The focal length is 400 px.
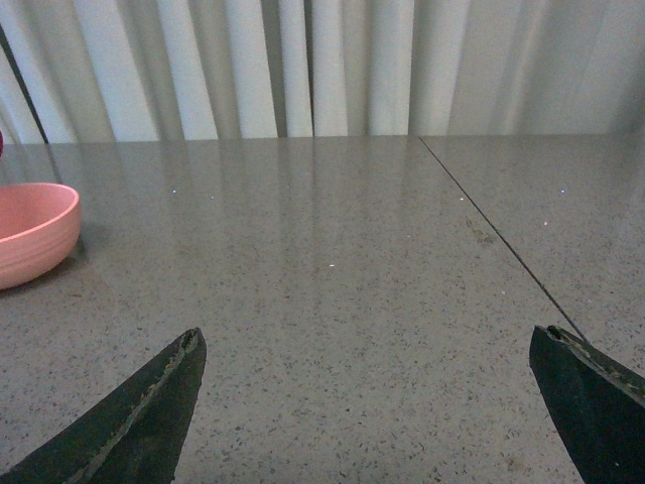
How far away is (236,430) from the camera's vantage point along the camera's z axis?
212mm

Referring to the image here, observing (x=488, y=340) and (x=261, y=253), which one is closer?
(x=488, y=340)

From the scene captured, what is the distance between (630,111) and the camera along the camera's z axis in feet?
2.365

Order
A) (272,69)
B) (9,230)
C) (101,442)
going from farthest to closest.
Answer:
(272,69), (9,230), (101,442)

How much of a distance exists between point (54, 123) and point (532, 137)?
83.2 centimetres

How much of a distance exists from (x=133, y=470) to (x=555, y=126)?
85.0cm

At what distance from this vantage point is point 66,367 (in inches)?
9.86

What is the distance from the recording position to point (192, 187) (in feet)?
1.695

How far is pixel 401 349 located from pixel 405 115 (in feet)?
1.791

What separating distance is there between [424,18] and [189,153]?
1.427 ft

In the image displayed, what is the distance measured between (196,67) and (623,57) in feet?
2.334

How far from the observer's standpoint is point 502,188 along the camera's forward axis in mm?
499

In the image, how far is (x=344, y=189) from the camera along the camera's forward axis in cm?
50.2

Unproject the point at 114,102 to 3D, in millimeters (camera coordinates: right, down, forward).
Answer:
(-353, -245, 673)

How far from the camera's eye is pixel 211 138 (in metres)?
0.711

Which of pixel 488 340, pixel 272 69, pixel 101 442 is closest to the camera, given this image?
pixel 101 442

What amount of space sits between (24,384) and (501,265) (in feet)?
1.173

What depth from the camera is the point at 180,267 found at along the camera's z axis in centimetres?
34.9

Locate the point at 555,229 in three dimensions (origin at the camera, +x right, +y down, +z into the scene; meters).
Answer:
(0.237, -0.018, 0.406)

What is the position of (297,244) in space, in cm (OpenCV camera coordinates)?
(-2.4, -0.2, 38.3)

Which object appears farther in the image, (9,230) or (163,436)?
(9,230)

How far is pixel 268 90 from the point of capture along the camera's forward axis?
0.676 meters

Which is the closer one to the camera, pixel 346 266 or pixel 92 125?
pixel 346 266
